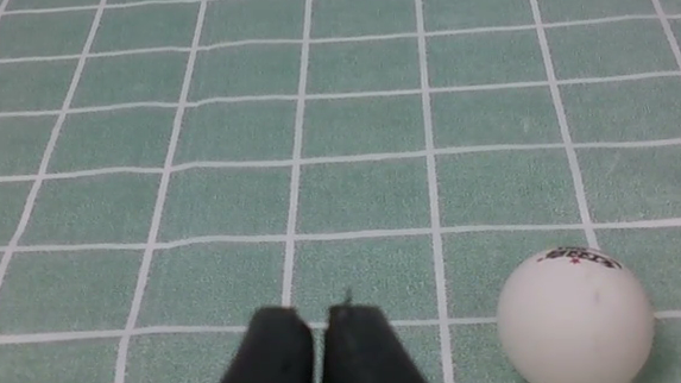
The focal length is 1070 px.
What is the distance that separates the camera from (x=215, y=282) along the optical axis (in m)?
0.327

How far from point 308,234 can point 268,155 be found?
42mm

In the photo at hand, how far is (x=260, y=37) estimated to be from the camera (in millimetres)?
425

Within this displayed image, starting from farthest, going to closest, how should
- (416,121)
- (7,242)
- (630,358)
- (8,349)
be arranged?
1. (416,121)
2. (7,242)
3. (8,349)
4. (630,358)

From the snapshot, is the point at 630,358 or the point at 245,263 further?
the point at 245,263

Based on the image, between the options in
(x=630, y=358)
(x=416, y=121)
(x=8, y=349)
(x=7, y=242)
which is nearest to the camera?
(x=630, y=358)

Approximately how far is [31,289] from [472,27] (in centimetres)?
20.0

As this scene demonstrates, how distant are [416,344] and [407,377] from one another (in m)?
0.209

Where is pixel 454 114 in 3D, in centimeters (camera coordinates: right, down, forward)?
(4.1, -2.7, 38.3)

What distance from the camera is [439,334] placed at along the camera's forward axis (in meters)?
0.308

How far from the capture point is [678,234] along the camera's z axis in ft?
1.097

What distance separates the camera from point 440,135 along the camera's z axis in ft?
1.227

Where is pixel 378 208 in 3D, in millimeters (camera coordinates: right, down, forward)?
(12, 5, 348)

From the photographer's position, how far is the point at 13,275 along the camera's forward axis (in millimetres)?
332

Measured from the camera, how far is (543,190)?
0.351 m

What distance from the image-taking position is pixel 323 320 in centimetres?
11.1

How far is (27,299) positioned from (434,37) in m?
0.187

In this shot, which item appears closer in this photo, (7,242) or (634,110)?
(7,242)

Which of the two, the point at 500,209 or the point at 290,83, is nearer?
the point at 500,209

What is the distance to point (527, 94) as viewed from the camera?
1.277 feet

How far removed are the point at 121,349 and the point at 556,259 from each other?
4.91 inches

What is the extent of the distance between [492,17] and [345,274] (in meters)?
0.152

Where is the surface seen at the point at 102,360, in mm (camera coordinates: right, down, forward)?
(-67, 48, 305)
